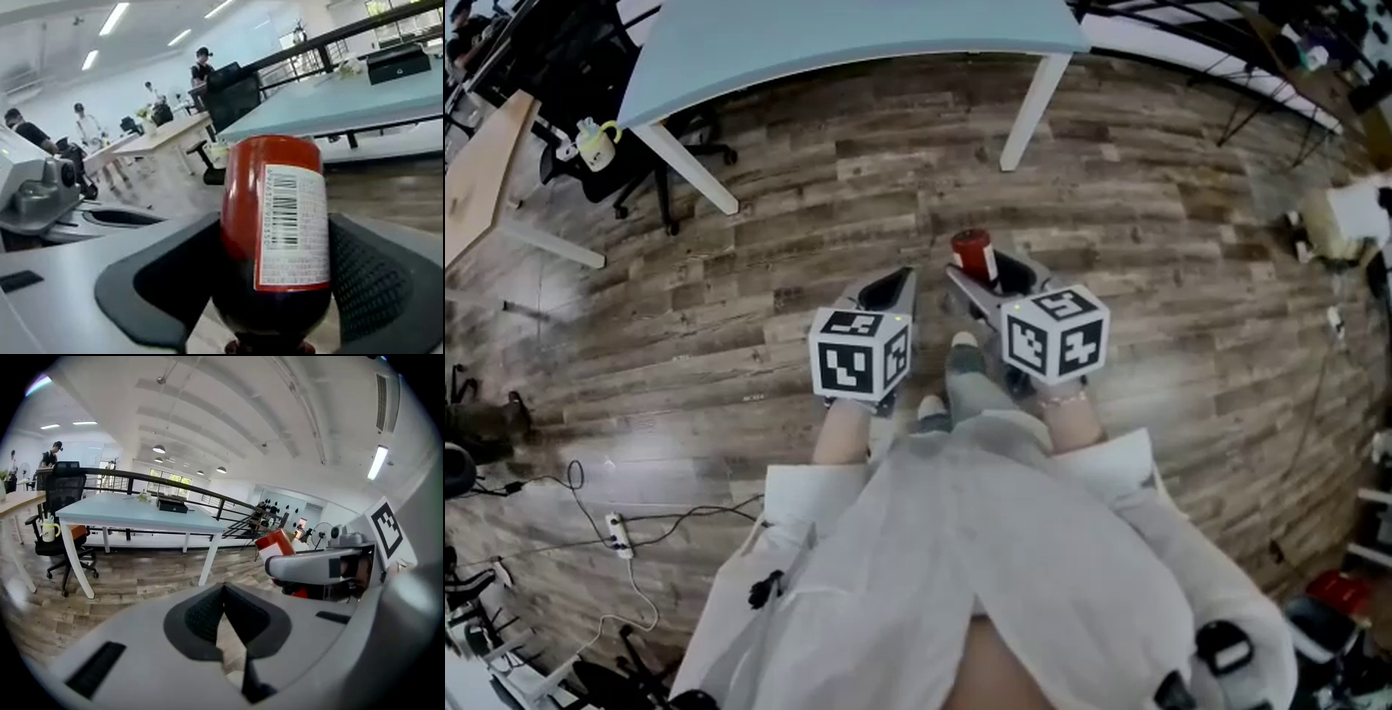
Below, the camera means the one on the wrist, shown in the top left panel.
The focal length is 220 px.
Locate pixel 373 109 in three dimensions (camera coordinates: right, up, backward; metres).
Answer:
(0.438, 0.175, -0.522)

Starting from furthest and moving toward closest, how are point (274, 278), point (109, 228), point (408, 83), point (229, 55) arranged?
point (229, 55)
point (408, 83)
point (109, 228)
point (274, 278)

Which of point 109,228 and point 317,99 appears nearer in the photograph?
point 109,228

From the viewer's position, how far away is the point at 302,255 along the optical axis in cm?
9.0

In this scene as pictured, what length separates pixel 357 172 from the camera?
1.43m

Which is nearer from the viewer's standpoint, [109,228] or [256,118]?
[109,228]

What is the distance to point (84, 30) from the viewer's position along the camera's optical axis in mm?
3218

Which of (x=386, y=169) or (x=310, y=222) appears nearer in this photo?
(x=310, y=222)

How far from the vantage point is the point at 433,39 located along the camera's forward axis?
0.75 metres

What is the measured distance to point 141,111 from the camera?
7.043 feet

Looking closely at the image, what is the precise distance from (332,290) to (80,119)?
464.0 centimetres

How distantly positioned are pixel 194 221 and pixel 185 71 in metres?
5.71

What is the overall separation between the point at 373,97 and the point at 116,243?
758 millimetres

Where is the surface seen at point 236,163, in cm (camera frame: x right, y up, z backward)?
(0.7, 0.6, -10.6)

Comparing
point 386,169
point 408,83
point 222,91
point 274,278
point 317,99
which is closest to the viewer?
point 274,278

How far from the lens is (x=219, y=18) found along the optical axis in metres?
4.60

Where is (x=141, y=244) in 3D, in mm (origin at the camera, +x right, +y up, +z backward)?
(-29, -25, -84)

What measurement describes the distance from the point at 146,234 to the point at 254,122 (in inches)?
36.23

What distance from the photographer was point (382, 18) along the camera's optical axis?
0.84 metres

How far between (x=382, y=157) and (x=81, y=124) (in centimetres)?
446.5

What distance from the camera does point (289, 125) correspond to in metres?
0.76

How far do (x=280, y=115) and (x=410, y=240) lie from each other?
876 mm

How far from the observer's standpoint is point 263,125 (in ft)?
2.82
